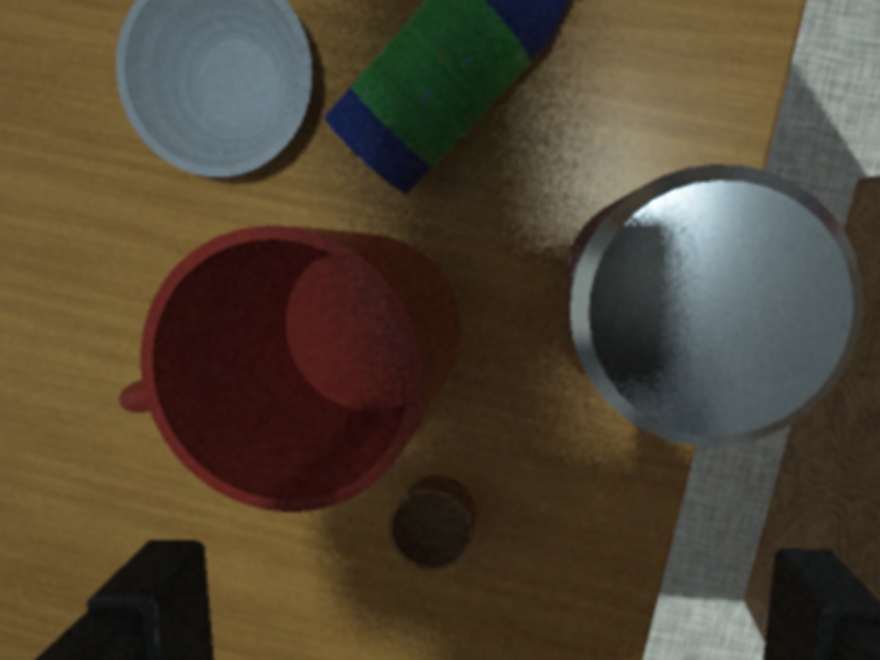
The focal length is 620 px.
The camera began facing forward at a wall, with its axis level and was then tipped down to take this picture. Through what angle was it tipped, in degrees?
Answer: 76 degrees.
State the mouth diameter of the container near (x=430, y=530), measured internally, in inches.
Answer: 1.3 in.
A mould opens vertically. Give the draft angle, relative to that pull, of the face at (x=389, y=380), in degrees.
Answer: 90 degrees.
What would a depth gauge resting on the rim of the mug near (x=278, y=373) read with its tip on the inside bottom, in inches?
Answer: 3.5 in.
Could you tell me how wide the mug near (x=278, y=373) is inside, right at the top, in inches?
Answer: 3.2 in.
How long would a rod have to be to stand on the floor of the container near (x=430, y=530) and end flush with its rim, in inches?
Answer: 0.5 in.
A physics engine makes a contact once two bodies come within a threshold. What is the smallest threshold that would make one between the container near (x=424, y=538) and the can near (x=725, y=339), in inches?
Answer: 3.5 in.
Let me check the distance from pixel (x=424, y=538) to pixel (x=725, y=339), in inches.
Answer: 7.5 in.
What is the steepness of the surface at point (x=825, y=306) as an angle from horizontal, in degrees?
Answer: 0 degrees.
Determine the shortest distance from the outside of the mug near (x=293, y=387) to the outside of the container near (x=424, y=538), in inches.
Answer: 1.2 in.
